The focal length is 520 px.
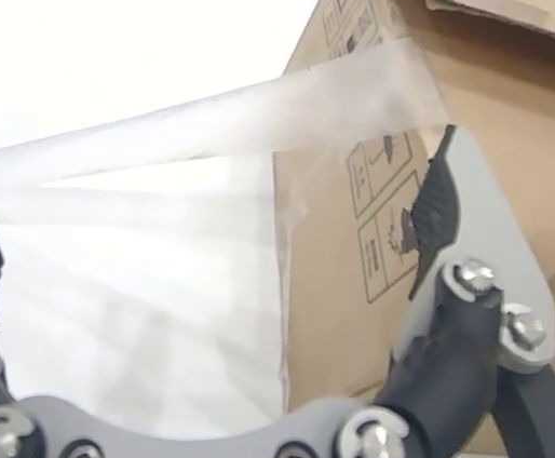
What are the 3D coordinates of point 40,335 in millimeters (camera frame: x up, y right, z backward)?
(-56, -122, -269)

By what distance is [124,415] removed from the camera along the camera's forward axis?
0.268 m

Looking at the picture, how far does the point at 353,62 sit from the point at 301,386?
0.157 m

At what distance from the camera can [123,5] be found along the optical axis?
0.409 meters

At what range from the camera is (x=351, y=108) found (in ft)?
0.689

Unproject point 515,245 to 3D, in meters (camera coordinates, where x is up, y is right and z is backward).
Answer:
(-0.002, 0.043, -0.104)

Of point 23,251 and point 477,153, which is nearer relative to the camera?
point 477,153

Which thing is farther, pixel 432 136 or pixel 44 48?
pixel 44 48

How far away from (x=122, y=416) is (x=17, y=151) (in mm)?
140

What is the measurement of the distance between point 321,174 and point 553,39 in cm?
13.7

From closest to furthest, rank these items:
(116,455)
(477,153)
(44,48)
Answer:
(116,455), (477,153), (44,48)

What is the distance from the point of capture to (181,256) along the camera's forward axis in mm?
319

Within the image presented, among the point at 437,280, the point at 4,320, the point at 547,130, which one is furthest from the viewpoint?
the point at 4,320

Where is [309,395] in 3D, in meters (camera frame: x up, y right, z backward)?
(-0.075, 0.013, -0.268)

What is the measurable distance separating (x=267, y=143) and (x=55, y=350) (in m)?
0.155

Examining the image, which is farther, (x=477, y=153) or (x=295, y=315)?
(x=295, y=315)

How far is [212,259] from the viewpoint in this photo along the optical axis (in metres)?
0.325

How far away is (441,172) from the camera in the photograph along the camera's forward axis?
11.8 cm

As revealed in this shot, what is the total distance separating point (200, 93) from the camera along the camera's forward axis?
0.388 metres

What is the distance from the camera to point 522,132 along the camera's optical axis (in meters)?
0.221

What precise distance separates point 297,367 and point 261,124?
0.427ft

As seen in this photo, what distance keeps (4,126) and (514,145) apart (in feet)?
0.955

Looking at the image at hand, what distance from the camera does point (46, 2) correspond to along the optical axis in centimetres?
38.2
